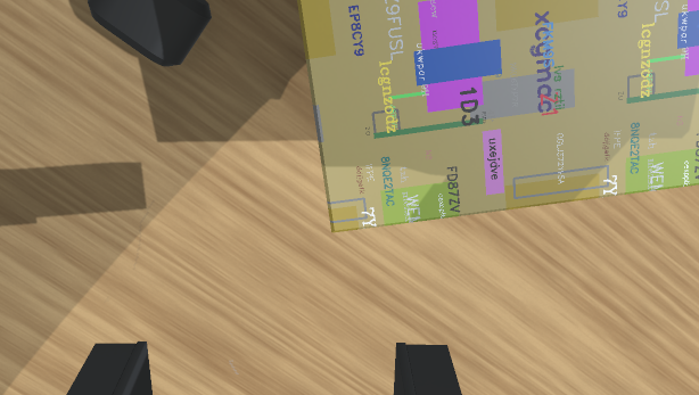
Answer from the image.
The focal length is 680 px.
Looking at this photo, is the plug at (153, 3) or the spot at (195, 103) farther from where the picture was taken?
The spot at (195, 103).
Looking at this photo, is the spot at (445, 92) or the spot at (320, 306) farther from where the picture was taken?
The spot at (320, 306).
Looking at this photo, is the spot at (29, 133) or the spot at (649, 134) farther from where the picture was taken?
The spot at (29, 133).
